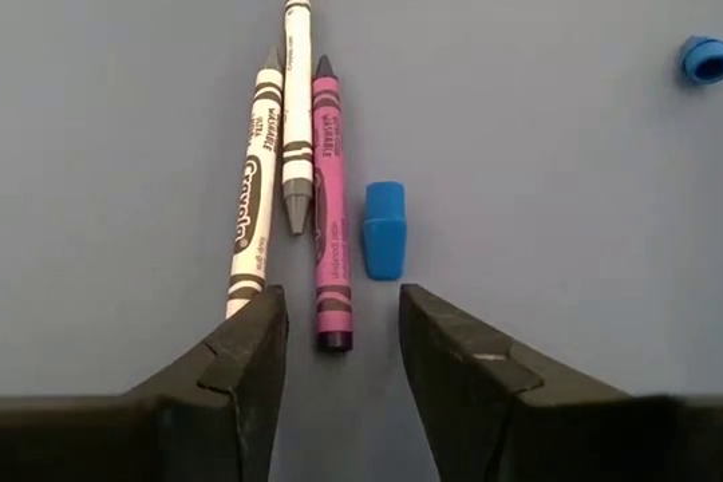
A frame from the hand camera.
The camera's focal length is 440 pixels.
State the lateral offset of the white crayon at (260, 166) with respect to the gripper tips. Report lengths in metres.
Approximately 0.020 m left.
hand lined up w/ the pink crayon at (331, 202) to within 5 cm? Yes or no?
yes
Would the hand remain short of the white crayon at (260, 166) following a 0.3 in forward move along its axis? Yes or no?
yes
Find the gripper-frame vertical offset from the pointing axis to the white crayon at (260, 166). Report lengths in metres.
Move the gripper 0.033 m up.
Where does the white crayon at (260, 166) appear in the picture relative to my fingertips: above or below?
The white crayon at (260, 166) appears above the fingertips in the picture.
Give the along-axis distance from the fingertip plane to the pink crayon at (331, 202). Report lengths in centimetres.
Something like 1.2 cm.
